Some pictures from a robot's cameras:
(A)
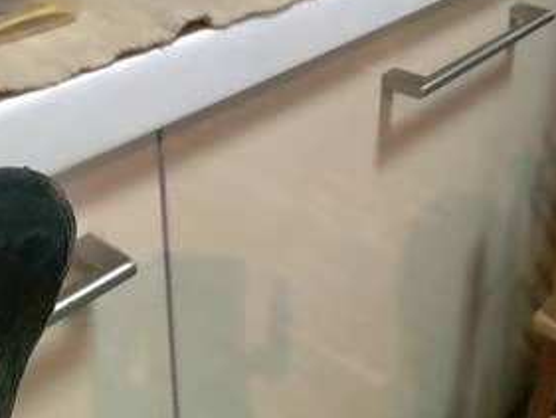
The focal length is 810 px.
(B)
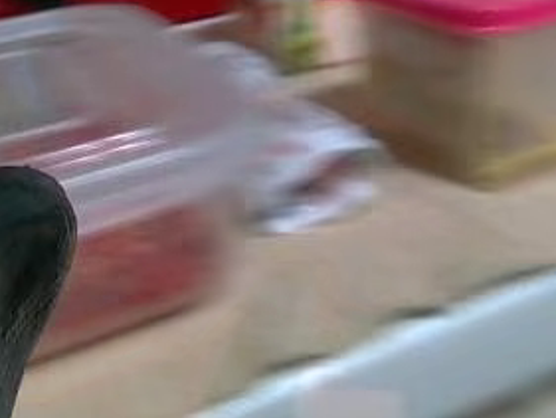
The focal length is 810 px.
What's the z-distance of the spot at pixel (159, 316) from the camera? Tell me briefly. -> Maybe 9.3 inches.
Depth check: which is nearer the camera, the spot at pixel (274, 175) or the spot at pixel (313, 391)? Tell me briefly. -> Looks like the spot at pixel (313, 391).
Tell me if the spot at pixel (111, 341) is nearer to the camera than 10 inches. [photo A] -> No.
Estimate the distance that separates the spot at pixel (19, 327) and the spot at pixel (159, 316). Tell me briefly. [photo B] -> About 6.0 inches apart.
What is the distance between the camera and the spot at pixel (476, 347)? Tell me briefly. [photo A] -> 34.1 inches.
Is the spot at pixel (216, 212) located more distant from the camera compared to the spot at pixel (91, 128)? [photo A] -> Yes.
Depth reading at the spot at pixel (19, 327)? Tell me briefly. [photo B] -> It's 3.4 inches away.
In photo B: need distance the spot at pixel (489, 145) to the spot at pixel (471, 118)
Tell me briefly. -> I'd say 0.5 inches.
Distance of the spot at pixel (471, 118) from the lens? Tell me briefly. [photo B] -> The depth is 11.0 inches.
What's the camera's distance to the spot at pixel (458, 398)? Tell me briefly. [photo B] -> I'd say 9.8 inches.
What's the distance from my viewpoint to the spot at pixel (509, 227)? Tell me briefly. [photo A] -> Roughly 31.6 inches from the viewpoint.
